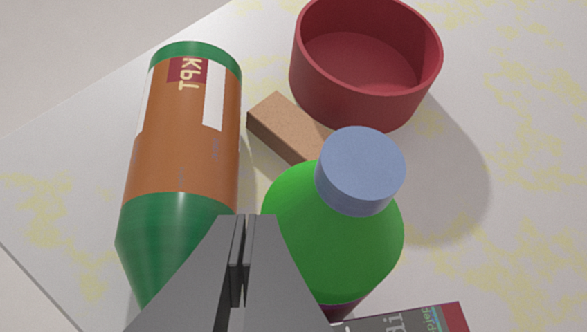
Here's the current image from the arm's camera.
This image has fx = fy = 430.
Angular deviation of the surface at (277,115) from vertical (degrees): 90
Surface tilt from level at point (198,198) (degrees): 20
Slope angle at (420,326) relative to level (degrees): 0
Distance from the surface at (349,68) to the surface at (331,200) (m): 0.26
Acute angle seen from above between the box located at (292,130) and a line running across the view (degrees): 42
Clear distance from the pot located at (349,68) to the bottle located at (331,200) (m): 0.10
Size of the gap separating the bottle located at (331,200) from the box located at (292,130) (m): 0.05
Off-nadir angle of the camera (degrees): 33
